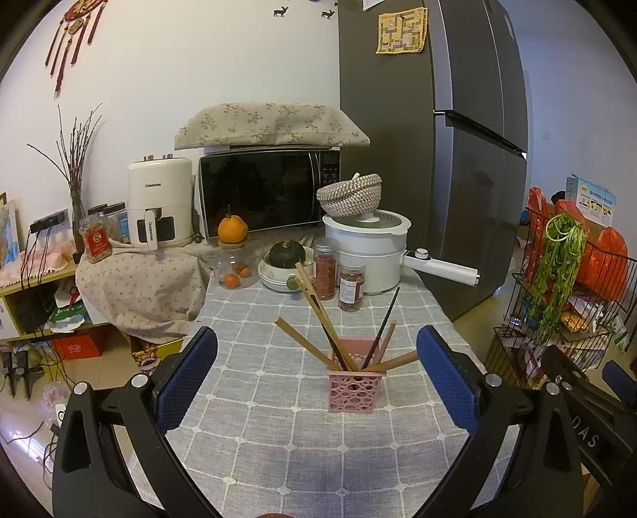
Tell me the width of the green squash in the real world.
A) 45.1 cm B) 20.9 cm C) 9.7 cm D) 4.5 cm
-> C
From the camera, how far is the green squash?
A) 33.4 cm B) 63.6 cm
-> B
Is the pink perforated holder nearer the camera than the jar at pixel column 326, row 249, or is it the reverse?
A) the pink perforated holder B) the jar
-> A
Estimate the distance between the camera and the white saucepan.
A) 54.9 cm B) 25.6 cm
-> A
